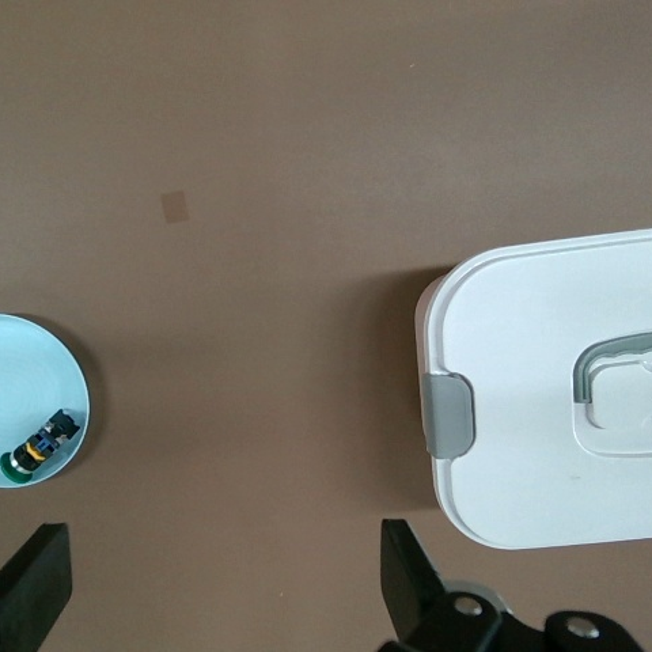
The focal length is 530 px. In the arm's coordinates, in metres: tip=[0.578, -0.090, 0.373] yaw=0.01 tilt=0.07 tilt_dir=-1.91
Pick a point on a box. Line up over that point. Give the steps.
Box: pixel (557, 382)
Where the gripper would land: (262, 333)
Offset right in the picture: about 0.223 m
Offset up in the picture: about -0.014 m
Picture right, in the arm's axes = (cos(yaw), sin(yaw)) = (cos(0.01), sin(0.01)) = (1.000, 0.010)
Picture up, in the arm's axes = (-sin(yaw), cos(yaw)) = (-0.010, 1.000)
Move = offset right * picture right + offset up * picture up = 0.223 * (1.000, 0.010) + (-0.014) * (-0.010, 1.000) = (0.223, -0.012) m
Target = tip + move = (0.578, -0.090) + (0.223, -0.012) = (0.801, -0.102) m
Distance to move = sqrt(0.223^2 + (-0.012)^2) = 0.223 m
Lined up already (within 0.02 m)? 0.223 >= 0.02, so no
